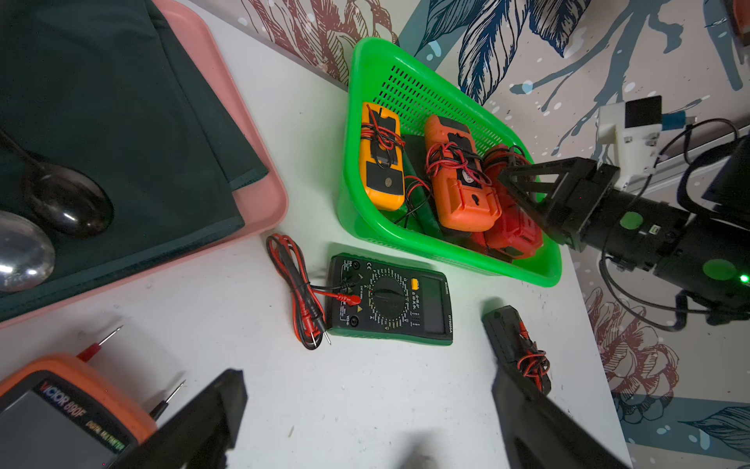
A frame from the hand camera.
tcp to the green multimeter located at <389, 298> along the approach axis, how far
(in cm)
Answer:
~16.7 cm
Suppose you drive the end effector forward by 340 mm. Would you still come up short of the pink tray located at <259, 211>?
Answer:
no
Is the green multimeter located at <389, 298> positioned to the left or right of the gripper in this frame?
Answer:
right
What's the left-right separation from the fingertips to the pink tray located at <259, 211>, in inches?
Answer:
4.5 in to the left
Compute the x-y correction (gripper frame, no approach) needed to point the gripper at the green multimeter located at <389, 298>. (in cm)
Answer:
2.2 cm to the right and 10.8 cm down
